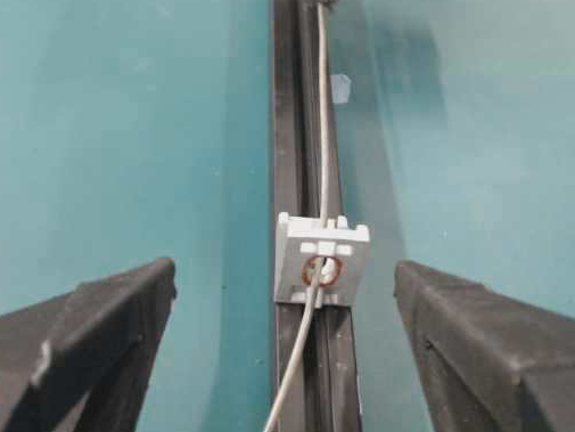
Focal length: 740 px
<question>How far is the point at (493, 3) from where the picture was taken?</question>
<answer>371 mm</answer>
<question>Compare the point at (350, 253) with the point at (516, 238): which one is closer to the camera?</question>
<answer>the point at (350, 253)</answer>
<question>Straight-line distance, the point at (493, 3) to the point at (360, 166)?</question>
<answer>145 mm</answer>
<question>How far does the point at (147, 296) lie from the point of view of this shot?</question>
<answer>132 mm</answer>
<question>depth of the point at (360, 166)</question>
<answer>281 mm</answer>
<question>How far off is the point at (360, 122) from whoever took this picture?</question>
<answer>298 mm</answer>
